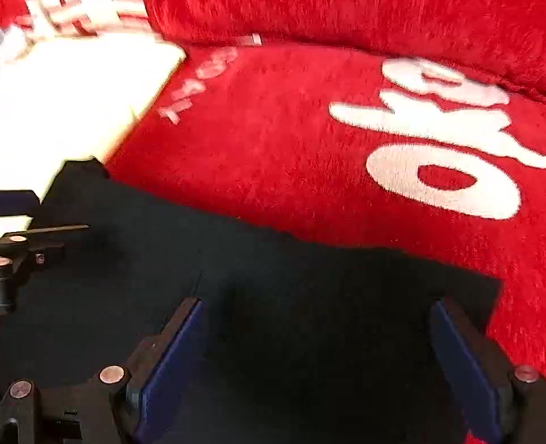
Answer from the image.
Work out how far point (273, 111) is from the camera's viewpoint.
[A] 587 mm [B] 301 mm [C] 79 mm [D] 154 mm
[B]

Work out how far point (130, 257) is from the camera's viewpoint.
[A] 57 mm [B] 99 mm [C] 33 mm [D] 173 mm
[D]

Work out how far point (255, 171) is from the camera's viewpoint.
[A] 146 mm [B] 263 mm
[B]

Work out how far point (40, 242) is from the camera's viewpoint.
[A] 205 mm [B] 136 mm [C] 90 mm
[B]

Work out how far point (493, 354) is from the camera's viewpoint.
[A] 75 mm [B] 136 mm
[A]

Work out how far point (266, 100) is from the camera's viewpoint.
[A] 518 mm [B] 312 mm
[B]

